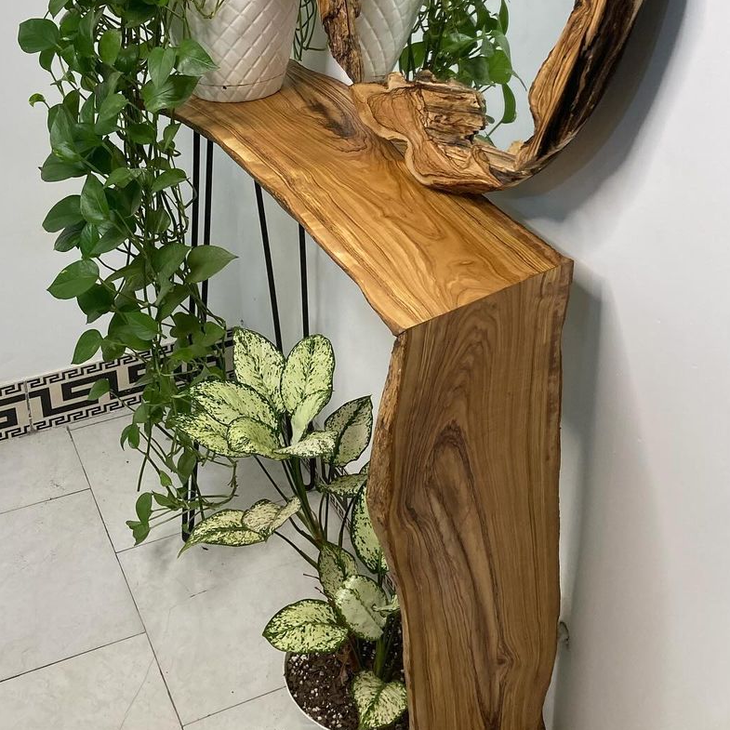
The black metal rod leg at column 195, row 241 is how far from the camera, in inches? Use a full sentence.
The black metal rod leg at column 195, row 241 appears at a camera distance of 90.8 inches.
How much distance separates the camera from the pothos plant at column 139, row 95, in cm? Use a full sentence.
The pothos plant at column 139, row 95 appears at a camera distance of 199.0 centimetres.
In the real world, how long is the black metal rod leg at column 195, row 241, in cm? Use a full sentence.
Based on the photo, the length of the black metal rod leg at column 195, row 241 is estimated at 65.1 centimetres.
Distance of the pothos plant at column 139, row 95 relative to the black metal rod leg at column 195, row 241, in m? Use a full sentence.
The estimated distance from the pothos plant at column 139, row 95 to the black metal rod leg at column 195, row 241 is 0.387 metres.
